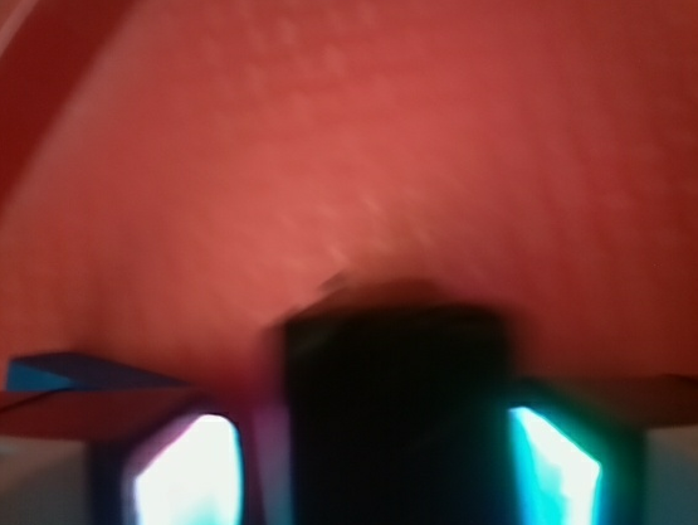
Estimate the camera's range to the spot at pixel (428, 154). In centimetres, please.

8.0 cm

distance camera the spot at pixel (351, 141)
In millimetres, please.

81 mm

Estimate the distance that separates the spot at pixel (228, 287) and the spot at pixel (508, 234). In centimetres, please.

5.5 cm

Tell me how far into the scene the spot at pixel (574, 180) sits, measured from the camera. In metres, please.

0.076 m

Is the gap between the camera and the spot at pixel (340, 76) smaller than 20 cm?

Yes

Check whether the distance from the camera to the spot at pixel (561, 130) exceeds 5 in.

No

